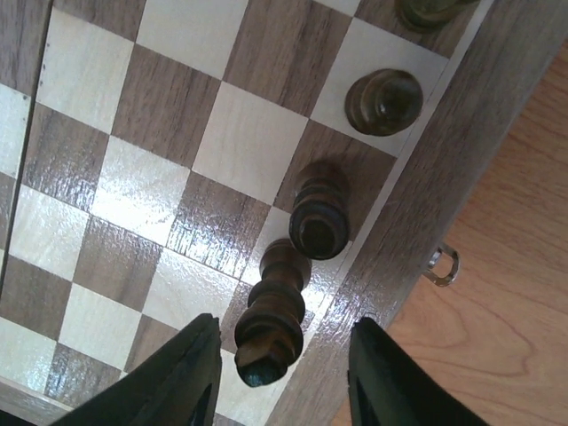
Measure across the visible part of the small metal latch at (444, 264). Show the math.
Physical span ≈ 1.4 cm
Edges: (435, 284), (453, 248)
Apparent span = √((453 - 435)² + (284 - 248)²) = 40 px
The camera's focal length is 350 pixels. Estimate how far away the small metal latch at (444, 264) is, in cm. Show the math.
Depth = focal length · physical span / apparent span = 350 · 1.4 / 40 = 12.2 cm
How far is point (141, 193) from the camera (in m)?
0.121
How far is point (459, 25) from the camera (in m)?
0.095
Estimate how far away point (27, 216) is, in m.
0.128
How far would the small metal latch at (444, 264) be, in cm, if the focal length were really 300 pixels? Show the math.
Depth = focal length · physical span / apparent span = 300 · 1.4 / 40 = 10.5 cm
